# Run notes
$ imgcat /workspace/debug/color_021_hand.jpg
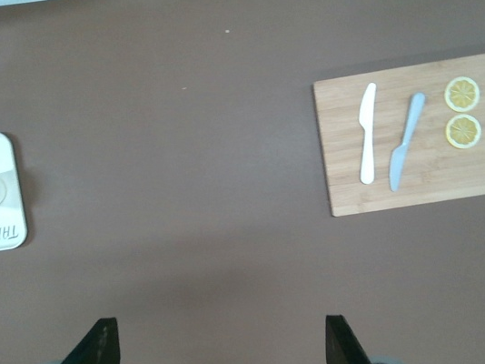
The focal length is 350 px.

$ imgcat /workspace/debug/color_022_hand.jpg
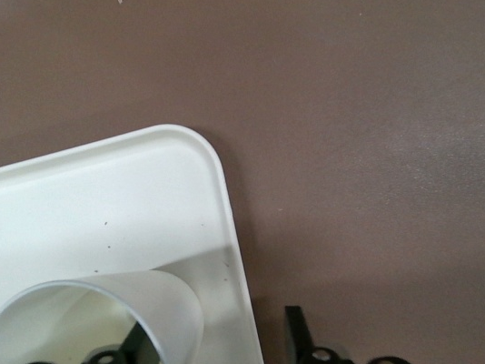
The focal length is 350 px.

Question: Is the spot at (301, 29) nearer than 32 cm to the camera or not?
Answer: yep

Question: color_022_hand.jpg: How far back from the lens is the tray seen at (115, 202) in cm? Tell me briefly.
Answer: I'd estimate 21.0 cm.

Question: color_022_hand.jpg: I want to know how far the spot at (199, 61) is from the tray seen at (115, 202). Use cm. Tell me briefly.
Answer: About 9.8 cm, straight-line.

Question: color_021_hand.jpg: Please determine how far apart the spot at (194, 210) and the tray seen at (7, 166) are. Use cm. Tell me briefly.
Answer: About 36.4 cm, straight-line.

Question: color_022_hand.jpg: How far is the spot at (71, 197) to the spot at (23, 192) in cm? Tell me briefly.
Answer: roughly 3.3 cm

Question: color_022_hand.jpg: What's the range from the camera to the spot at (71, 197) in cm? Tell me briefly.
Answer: Roughly 21.4 cm from the viewpoint.

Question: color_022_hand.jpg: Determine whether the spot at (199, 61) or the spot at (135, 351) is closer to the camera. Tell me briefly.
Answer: The spot at (135, 351), I think.

